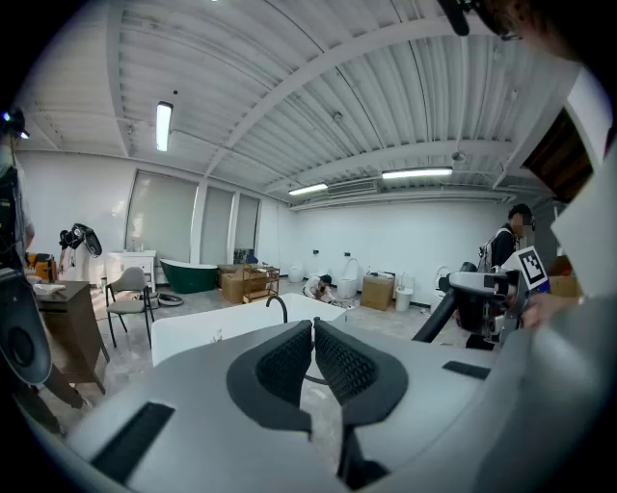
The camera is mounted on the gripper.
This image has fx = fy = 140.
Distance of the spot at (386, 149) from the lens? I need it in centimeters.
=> 207.9 centimeters
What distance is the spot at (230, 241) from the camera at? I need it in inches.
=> 153.3 inches
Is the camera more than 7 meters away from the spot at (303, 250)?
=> nope
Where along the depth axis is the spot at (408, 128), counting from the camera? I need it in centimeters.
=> 150.3 centimeters
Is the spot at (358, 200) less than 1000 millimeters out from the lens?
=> nope
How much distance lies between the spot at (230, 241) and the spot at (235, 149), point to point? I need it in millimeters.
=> 2462 millimeters
